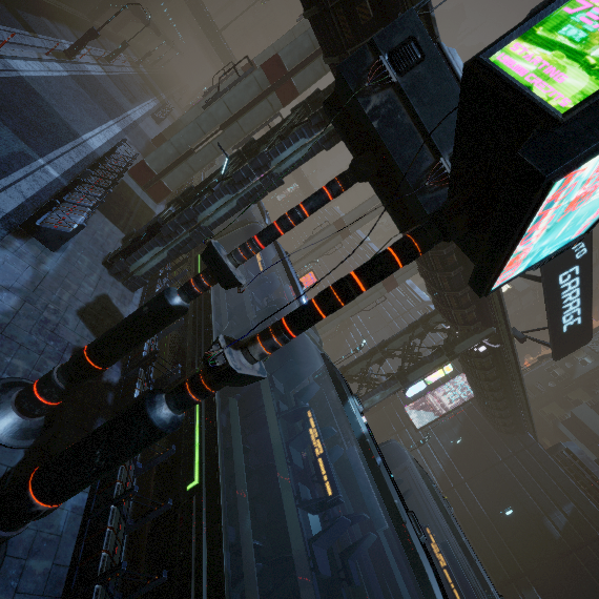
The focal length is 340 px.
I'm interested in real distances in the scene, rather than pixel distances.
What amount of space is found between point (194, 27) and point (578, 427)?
328 feet

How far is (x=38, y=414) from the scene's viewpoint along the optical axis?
624cm

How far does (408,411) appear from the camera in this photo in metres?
31.3

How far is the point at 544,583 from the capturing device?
1966cm

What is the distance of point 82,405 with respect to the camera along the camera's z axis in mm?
7719

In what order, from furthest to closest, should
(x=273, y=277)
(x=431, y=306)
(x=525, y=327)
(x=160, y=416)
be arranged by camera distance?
(x=525, y=327) → (x=431, y=306) → (x=273, y=277) → (x=160, y=416)

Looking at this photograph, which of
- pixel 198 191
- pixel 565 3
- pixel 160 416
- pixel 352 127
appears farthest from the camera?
pixel 198 191

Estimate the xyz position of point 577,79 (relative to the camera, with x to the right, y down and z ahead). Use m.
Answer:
(1.81, -1.43, 2.19)

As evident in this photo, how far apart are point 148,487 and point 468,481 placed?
984 inches

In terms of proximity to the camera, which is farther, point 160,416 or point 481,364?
point 481,364

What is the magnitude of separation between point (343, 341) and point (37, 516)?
3841 centimetres

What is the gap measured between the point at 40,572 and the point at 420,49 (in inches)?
381

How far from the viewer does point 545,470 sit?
23118 millimetres

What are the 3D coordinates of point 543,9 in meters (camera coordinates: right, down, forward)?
(1.71, -2.02, 2.38)

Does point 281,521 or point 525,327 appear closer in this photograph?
point 281,521

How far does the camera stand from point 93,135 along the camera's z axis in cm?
1790

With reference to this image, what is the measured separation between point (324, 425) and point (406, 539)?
14282mm

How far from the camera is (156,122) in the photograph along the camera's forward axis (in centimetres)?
3416

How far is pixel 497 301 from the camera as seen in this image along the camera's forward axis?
15861mm

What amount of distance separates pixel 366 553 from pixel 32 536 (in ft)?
31.9

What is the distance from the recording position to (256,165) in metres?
10.9

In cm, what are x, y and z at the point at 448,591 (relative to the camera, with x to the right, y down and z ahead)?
(992, 1942, 2171)

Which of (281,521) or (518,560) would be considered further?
(518,560)
